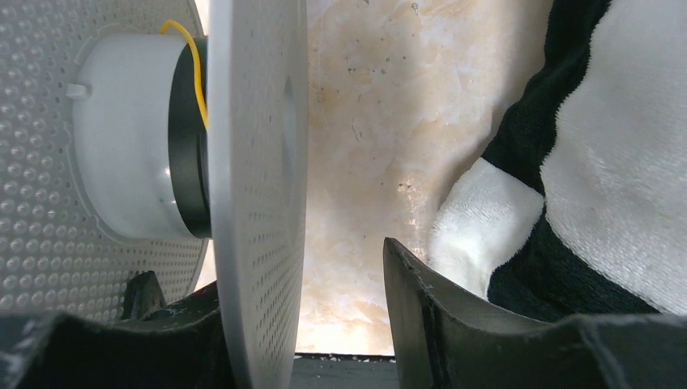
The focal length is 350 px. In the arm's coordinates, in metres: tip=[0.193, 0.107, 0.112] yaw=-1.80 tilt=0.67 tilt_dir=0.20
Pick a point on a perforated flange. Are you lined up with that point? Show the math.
Perforated flange: at (70, 262)
Spot straight below the gripper: (383, 189)
Error right in the image: about -0.060 m
Error up in the image: about 0.013 m (as if seen from straight overhead; perspective puts the point's pixel below the landing spot)
Image right, in the arm's axes = (cos(yaw), sin(yaw)) = (cos(-1.80), sin(-1.80)) = (-0.227, -0.974)
Image up, in the arm's axes = (-sin(yaw), cos(yaw)) = (0.974, -0.227)
Move = error right * image right + error up * image up = -0.060 * (-0.227, -0.974) + 0.013 * (0.974, -0.227) = (0.026, 0.055) m
Goal = tip + move = (0.193, 0.107) + (0.026, 0.055) = (0.219, 0.162) m
Length of the move = sqrt(0.026^2 + 0.055^2) = 0.061 m
Lined up (within 0.02 m)? 0.061 >= 0.02, so no
